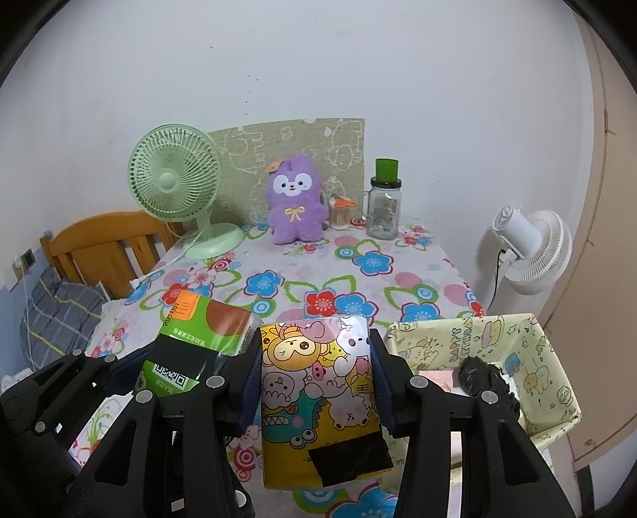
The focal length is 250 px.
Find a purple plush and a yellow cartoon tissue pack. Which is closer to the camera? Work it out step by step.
Purple plush: at (293, 189), depth: about 54.1 cm
Yellow cartoon tissue pack: at (321, 436), depth: about 7.8 cm
Depths: 7.8 < 54.1
Closer: yellow cartoon tissue pack
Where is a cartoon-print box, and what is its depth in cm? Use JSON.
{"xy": [512, 342], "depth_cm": 22.4}
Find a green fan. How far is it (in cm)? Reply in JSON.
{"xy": [173, 166], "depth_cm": 37.7}
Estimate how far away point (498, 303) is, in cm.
88.6
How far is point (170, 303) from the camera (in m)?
0.412
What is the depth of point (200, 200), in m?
0.447
